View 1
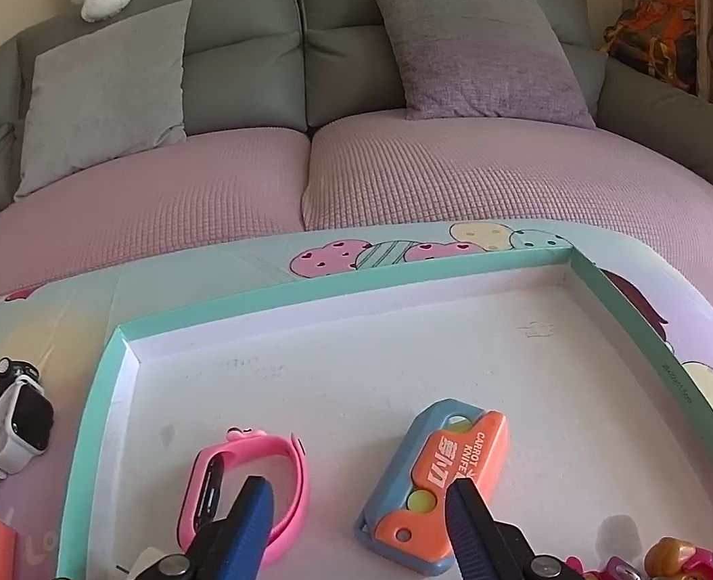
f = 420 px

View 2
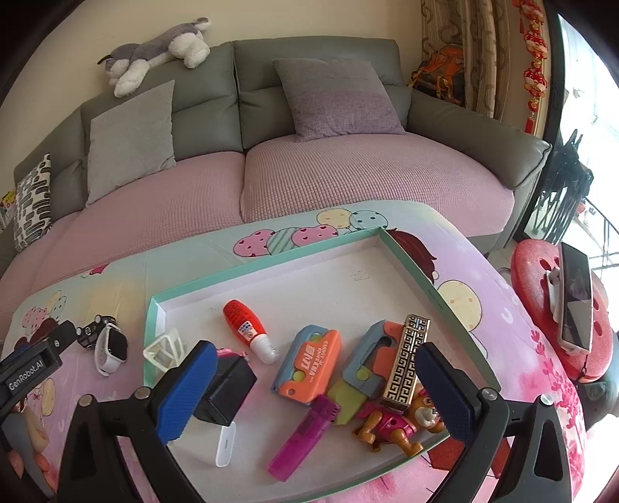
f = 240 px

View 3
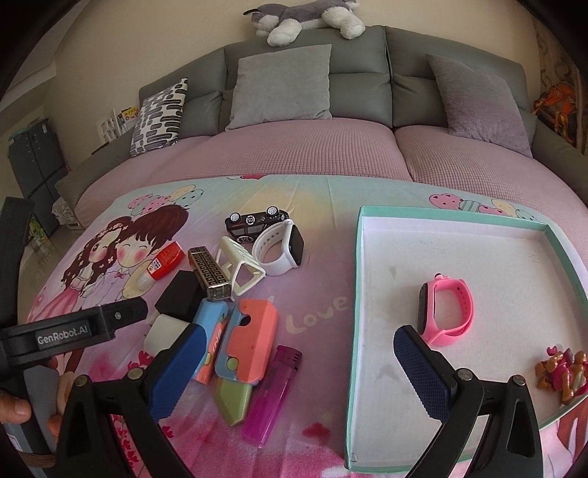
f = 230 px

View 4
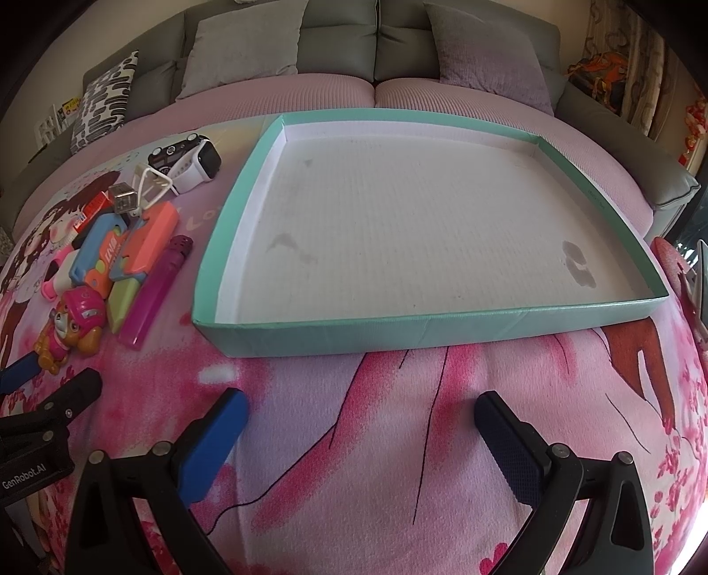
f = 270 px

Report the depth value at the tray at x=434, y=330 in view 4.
9.7 cm
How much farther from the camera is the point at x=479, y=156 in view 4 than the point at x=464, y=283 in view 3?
6.0 cm
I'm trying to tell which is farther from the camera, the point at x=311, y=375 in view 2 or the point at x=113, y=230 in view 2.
the point at x=113, y=230 in view 2
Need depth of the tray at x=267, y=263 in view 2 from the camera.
26.3 cm
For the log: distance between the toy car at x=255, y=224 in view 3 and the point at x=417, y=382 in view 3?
21.6 cm
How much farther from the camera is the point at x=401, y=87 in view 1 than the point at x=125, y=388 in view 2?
62.3 cm
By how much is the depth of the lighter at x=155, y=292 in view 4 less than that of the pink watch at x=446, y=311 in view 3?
3.5 cm
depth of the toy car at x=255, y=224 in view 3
24.6 cm
